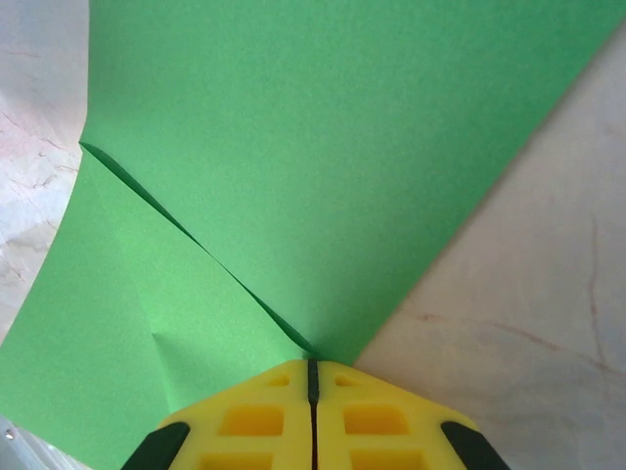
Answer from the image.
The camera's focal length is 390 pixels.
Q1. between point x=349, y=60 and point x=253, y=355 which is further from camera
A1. point x=253, y=355

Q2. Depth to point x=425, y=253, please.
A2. 6.7 centimeters

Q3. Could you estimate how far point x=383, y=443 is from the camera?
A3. 5.8 centimeters

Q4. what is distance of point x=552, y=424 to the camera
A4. 6.6 centimeters

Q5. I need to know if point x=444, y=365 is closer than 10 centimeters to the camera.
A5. yes

